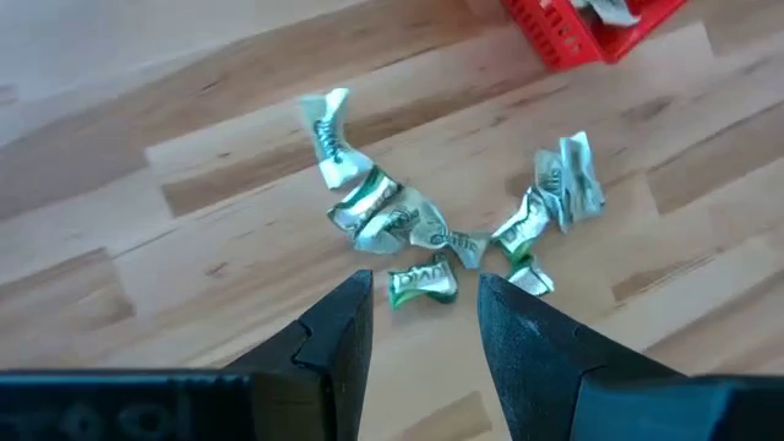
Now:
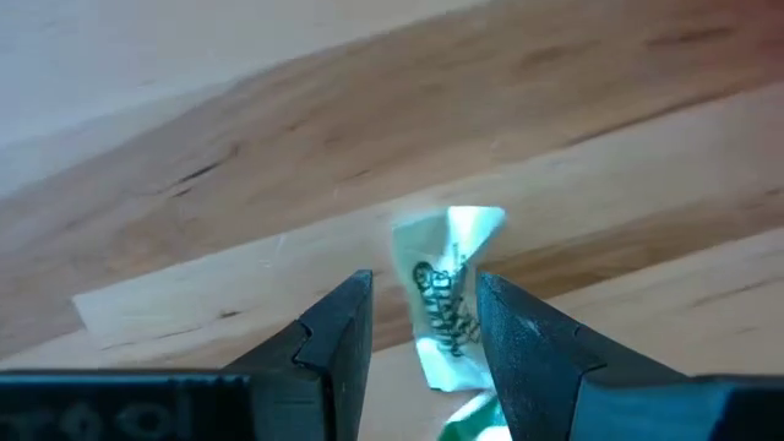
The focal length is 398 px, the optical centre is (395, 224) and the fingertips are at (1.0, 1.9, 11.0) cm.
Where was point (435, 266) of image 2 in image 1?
[323, 121]
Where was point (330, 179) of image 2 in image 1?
[269, 87]
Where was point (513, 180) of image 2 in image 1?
[352, 85]
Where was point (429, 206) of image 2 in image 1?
[316, 97]
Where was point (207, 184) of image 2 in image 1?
[213, 92]
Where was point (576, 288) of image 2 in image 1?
[391, 135]
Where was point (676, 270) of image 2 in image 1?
[436, 124]
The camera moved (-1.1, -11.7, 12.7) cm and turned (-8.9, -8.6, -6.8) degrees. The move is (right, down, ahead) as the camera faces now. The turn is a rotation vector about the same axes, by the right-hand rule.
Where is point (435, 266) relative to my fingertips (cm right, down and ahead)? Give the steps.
Match in image 1: (323, 121)
Lens distortion: small
Corrected for the turn = (323, 121) rotated by (8.9, 8.6, 6.8) degrees = (398, 49)
Disparity in y = 49 - 266 = -217 px
Pixels from centre = 49 - 224 = -175 px
Depth = (focal length * move down - pixels from centre * move ahead) / disparity = (398 * (-11.7) - (-175) * 12.7) / (-217) = (-4656.6 - (-2222.5)) / (-217) = -2434.1 / (-217) = 11.2 cm
Right of the camera = (x - centre x) * depth / focal length = (435 - 395) * 11.2 / 398 = 1.1 cm
Down from the camera = (y - centre y) * depth / focal length = (266 - 224) * 11.2 / 398 = 1.2 cm
Offset = (right, down, depth) - fingertips = (1.1, 1.2, 11.2) - (1.0, 1.9, 11.0) = (0.1, -0.7, 0.2) cm
Would closing now pinch that exact spot? yes
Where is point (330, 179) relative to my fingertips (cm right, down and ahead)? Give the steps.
Match in image 1: (269, 87)
Lens distortion: small
Corrected for the turn = (269, 87) rotated by (8.9, 8.6, 6.8) degrees = (347, 8)
Disparity in y = 8 - 179 = -171 px
Pixels from centre = 8 - 224 = -216 px
Depth = (focal length * move down - pixels from centre * move ahead) / disparity = (398 * (-11.7) - (-216) * 12.7) / (-171) = (-4656.6 - (-2743.2)) / (-171) = -1913.4 / (-171) = 11.2 cm
Right of the camera = (x - centre x) * depth / focal length = (330 - 395) * 11.2 / 398 = -1.8 cm
Down from the camera = (y - centre y) * depth / focal length = (179 - 224) * 11.2 / 398 = -1.3 cm
Offset = (right, down, depth) - fingertips = (-1.8, -1.3, 11.2) - (1.0, 1.9, 11.0) = (-2.8, -3.2, 0.2) cm
Would closing now pinch that exact spot? no
